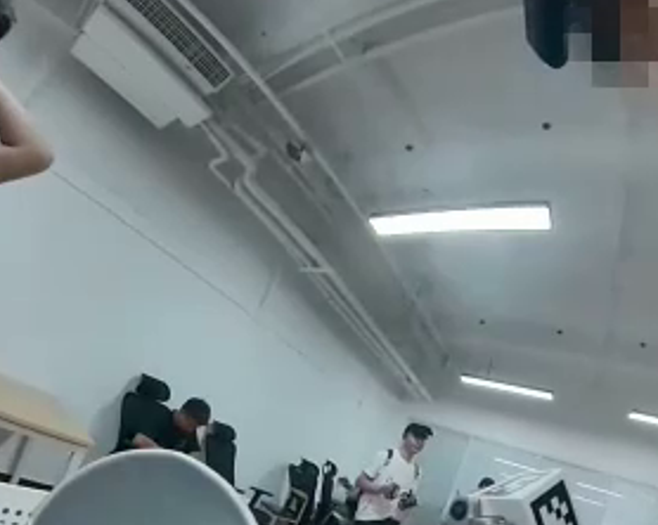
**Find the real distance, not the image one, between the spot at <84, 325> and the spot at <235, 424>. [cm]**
Roughly 181.4 cm.

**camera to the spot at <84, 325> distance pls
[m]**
2.138 m or so.

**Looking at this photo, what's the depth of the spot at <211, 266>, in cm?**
Roughly 311.8 cm from the viewpoint.

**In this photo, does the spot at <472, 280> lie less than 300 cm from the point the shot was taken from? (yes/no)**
no

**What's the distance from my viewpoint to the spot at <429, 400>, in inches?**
About 229.2 in.

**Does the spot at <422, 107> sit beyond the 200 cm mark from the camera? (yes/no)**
yes

